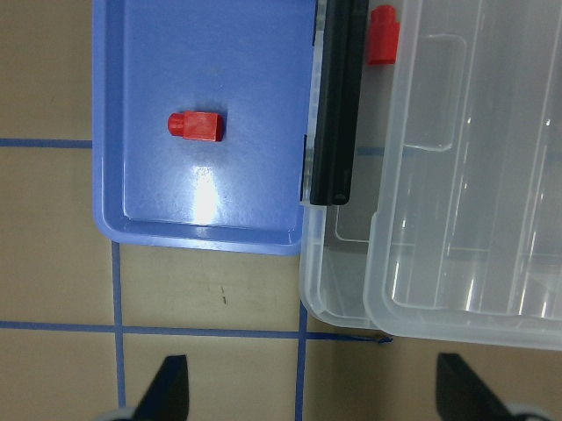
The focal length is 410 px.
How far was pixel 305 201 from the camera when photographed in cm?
33.2

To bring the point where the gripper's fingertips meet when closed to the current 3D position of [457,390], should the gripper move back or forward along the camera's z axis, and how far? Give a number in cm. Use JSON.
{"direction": "back", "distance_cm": 3.3}

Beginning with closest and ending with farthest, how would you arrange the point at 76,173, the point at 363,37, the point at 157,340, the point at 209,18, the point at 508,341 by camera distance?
1. the point at 363,37
2. the point at 508,341
3. the point at 209,18
4. the point at 76,173
5. the point at 157,340

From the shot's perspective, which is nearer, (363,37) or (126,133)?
(363,37)

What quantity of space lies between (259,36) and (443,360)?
0.425 meters

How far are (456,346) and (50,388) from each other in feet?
1.790

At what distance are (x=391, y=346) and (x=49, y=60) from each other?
550 millimetres

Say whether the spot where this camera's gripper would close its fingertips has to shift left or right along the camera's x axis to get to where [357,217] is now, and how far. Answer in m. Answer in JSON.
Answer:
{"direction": "right", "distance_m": 0.078}

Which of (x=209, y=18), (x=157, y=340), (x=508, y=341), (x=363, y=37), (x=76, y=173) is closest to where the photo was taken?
(x=363, y=37)

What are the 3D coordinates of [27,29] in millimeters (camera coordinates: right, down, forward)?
(-302, -213, 475)

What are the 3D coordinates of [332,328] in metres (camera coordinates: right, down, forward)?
(0.062, 0.154, 0.528)

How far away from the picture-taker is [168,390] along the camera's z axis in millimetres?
120

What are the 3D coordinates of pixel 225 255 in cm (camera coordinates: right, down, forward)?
(-7.5, 5.8, 51.4)

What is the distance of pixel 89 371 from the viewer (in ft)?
1.781

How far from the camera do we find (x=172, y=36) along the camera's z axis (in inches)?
18.60

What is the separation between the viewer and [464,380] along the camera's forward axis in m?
0.124

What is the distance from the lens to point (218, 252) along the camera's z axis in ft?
1.685

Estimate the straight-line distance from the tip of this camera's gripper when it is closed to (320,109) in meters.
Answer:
0.208

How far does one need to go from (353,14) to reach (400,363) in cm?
42.9

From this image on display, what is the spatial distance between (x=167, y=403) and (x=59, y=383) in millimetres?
537

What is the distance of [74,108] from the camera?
488 millimetres

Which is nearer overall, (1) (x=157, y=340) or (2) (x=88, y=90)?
(2) (x=88, y=90)

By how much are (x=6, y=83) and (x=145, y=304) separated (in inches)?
12.50

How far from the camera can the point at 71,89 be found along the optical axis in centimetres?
48.5

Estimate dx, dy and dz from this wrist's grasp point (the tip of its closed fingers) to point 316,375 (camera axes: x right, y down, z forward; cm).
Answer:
(3.0, 16.1, 37.8)

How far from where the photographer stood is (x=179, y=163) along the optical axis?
0.496 m

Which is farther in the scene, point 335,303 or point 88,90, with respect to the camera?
point 88,90
